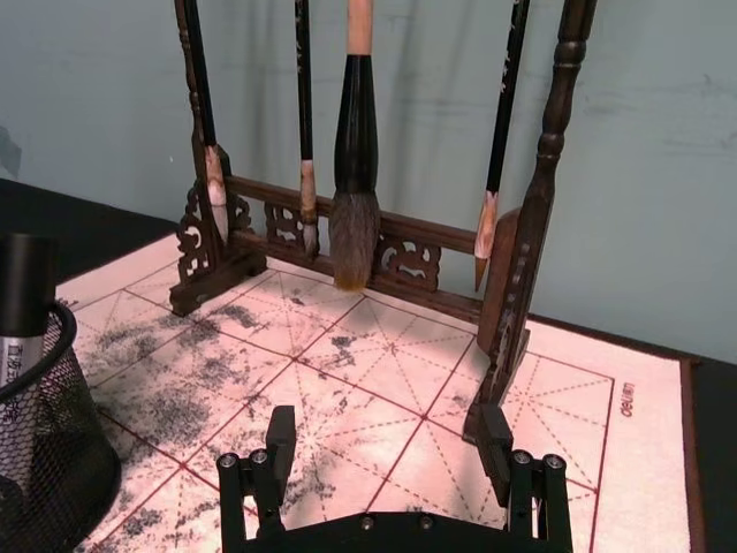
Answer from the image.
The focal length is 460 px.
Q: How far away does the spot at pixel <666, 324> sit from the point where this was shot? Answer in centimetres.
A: Approx. 34.1 cm
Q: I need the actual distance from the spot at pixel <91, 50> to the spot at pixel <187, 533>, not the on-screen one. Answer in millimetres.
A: Approx. 522 mm
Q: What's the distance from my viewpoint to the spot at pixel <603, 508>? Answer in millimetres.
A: Approx. 227 mm
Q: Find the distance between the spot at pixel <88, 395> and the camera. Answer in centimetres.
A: Approx. 21.7 cm
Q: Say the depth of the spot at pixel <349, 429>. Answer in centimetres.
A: Approx. 27.0 cm
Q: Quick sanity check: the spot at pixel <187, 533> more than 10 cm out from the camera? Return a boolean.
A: True
